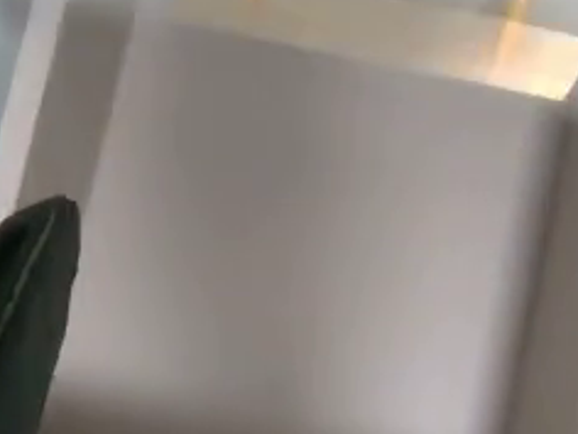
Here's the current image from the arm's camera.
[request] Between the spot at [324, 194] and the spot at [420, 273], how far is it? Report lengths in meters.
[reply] 0.085 metres or so.
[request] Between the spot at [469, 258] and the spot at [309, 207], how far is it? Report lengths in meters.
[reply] 0.115 metres or so.
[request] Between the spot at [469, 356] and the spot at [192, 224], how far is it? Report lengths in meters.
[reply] 0.210 metres or so.
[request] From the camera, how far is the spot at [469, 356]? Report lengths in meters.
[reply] Roughly 0.543 metres.
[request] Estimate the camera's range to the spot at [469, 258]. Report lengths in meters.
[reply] Depth: 0.547 metres.
